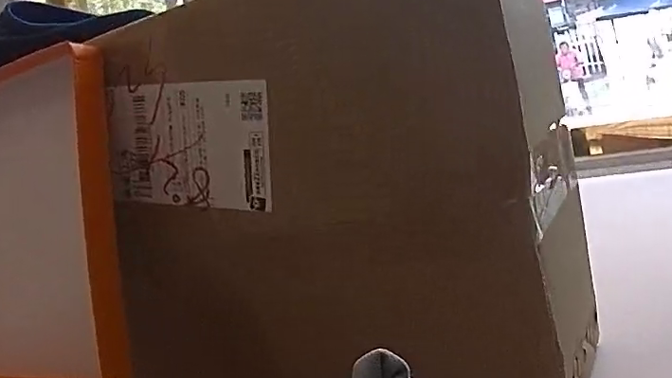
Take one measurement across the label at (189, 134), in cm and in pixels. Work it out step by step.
True size ≈ 7.5 cm
Opposite edges: (189, 83), (191, 207)
Size in pixels = √((191 − 189)² + (207 − 83)²) = 124 px
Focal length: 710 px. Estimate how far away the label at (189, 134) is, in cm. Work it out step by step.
Distance from the camera = focal length × true size / size in pixels = 710 × 7.5 / 124 = 42.9 cm
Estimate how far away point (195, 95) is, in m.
0.402
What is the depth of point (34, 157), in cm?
42.3
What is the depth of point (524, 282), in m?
0.358
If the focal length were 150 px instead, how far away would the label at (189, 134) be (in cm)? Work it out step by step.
Distance from the camera = focal length × true size / size in pixels = 150 × 7.5 / 124 = 9.1 cm
